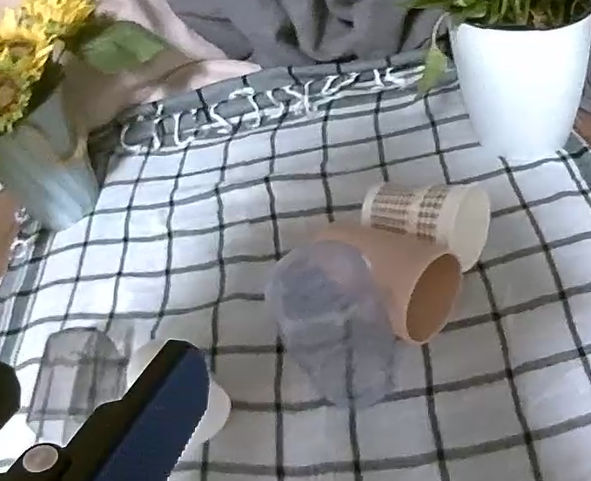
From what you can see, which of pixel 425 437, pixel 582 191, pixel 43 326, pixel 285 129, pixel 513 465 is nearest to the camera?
pixel 513 465

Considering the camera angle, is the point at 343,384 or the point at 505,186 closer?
the point at 343,384

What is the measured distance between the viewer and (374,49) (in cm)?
62.1

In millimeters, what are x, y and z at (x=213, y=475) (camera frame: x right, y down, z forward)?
(-69, 175, 377)

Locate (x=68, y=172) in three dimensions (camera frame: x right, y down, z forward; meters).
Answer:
(-0.280, -0.074, 0.608)

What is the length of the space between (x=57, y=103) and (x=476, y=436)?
0.535m

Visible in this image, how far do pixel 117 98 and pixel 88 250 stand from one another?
0.215 m

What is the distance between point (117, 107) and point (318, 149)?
29.8 centimetres

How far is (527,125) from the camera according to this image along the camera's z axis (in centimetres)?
47.4

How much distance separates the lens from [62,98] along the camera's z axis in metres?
0.566

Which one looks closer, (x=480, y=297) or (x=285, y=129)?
(x=480, y=297)

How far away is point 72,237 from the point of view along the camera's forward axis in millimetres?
626

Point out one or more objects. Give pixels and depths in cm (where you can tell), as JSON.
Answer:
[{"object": "tan cup", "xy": [406, 284], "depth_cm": 36.0}, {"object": "clear glass", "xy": [70, 372]}, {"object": "clear bluish plastic cup", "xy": [334, 324]}, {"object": "patterned paper cup", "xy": [426, 213], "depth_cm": 41.4}]

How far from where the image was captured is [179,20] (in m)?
0.677

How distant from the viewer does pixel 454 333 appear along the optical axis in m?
0.400

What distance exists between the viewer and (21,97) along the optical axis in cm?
45.7

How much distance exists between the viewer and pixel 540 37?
39.1 cm

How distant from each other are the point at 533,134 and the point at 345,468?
0.356 meters
